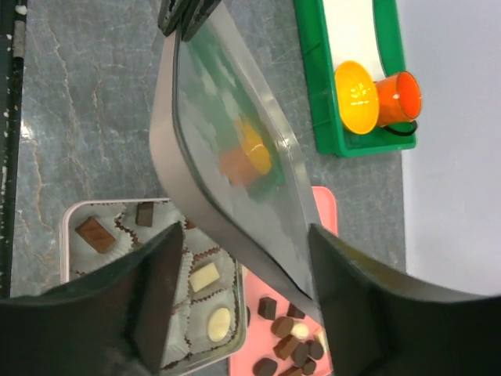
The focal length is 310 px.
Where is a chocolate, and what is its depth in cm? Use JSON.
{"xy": [92, 233], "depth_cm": 30.5}
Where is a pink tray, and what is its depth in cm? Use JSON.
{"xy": [260, 342], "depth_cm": 43.2}
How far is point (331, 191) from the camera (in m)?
0.55
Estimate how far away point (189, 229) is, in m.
0.37
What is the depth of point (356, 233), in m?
0.58
